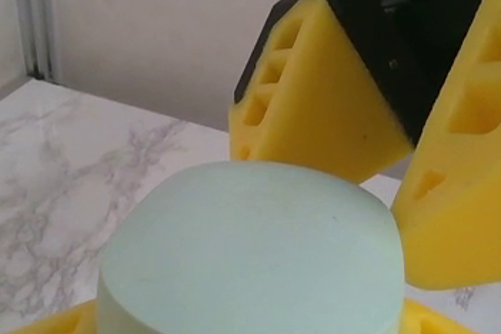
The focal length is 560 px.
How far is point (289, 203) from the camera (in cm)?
7.7
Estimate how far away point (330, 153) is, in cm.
15.3
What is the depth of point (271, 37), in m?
0.161
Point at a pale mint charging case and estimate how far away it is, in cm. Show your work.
Location: (250, 300)
Endpoints: (97, 329), (397, 329)
Apparent size = 397 − 97 = 300 px
Actual size ≈ 3.4 cm
Depth = focal length × actual size / apparent size = 560 × 3.4 / 300 = 6.3 cm
